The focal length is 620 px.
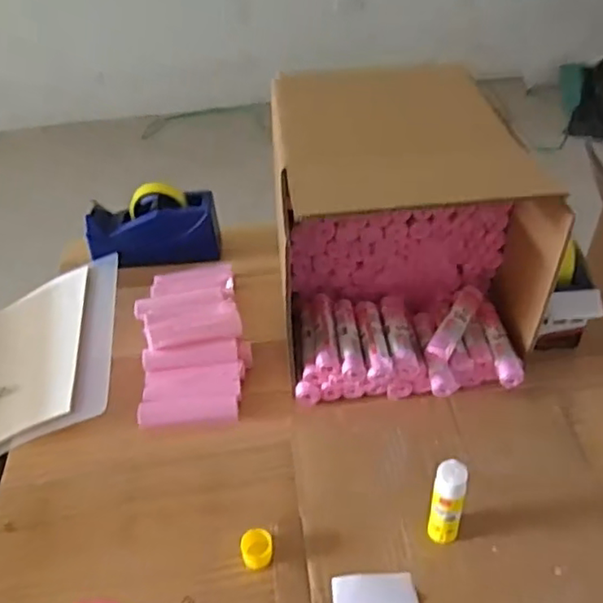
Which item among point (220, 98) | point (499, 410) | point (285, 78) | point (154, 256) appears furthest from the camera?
point (220, 98)

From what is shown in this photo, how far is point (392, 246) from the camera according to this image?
2.598 ft

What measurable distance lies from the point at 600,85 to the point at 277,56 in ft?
4.085

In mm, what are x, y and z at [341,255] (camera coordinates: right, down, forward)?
(51, -59, 800)

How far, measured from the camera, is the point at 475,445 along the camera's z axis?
727mm

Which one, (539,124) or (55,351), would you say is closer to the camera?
(55,351)

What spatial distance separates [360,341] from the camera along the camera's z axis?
76.4cm

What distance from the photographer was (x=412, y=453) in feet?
2.378

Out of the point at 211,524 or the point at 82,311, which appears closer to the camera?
the point at 211,524

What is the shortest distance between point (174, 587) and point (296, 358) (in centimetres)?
29.7

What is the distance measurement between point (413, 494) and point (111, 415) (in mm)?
368

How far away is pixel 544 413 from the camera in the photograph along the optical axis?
754 millimetres

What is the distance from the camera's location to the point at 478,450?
28.44 inches

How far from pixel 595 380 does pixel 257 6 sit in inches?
87.23

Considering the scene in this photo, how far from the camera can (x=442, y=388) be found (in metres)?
0.752

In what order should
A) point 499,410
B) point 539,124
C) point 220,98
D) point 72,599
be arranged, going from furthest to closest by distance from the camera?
point 220,98
point 539,124
point 499,410
point 72,599

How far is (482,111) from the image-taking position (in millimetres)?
913

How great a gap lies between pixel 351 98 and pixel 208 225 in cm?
28.4

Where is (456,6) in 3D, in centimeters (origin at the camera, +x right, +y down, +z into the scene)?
(64.7, -123.6, 259.0)

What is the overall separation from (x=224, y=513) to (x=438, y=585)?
0.234 meters

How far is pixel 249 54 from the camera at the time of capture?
262.9 cm

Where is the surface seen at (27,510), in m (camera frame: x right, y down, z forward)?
(-0.304, 0.232, 0.698)

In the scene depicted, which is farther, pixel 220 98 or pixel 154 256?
pixel 220 98
